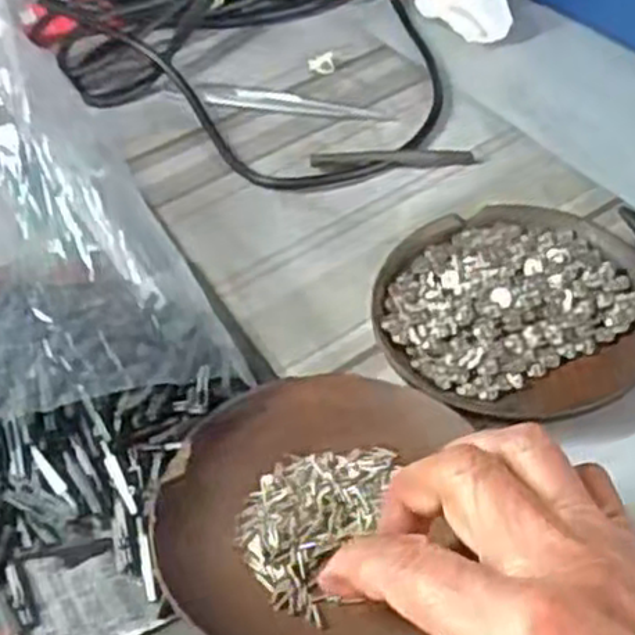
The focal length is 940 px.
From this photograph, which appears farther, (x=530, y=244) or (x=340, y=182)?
(x=340, y=182)

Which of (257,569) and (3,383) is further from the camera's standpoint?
(3,383)

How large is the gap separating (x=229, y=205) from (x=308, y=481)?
0.570 ft

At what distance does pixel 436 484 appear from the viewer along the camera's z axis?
0.863ft

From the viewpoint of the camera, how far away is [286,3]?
571mm

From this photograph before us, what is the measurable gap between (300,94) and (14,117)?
0.17m

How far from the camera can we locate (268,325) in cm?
39.7

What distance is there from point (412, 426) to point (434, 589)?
0.11 meters

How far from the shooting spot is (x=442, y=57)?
0.53 metres

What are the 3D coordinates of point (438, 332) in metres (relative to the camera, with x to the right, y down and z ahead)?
(0.047, 0.006, 0.363)

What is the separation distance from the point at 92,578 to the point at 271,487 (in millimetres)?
66

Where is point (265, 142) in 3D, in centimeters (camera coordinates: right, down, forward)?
(-2.6, -8.8, 48.5)

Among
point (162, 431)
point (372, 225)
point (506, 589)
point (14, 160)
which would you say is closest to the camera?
point (506, 589)

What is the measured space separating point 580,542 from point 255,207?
10.34 inches

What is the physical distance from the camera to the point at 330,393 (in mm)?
351

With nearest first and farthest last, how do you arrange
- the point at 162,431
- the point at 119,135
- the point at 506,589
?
the point at 506,589
the point at 162,431
the point at 119,135

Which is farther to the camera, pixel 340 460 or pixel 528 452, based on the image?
pixel 340 460

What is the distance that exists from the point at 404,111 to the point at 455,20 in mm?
82

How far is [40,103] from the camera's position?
0.40 meters

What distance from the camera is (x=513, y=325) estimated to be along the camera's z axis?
1.192 ft

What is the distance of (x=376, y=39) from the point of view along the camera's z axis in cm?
54.5

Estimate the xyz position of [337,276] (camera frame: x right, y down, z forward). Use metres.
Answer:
(0.009, -0.018, 0.414)

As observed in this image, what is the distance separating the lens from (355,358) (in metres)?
0.38
